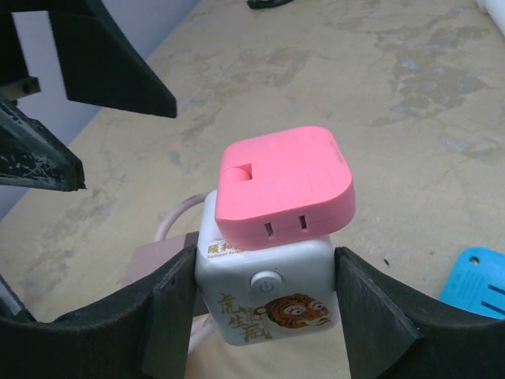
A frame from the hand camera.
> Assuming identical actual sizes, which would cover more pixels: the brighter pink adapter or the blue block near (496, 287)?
The brighter pink adapter.
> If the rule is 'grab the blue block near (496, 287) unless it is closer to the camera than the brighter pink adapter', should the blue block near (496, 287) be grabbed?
Yes.
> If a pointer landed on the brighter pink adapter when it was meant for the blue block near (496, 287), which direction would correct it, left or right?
Right.
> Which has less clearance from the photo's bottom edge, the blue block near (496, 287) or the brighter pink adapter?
The blue block.
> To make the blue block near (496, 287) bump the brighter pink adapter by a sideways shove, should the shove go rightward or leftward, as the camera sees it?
Leftward.
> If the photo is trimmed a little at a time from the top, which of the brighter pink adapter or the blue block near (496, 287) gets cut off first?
The brighter pink adapter.
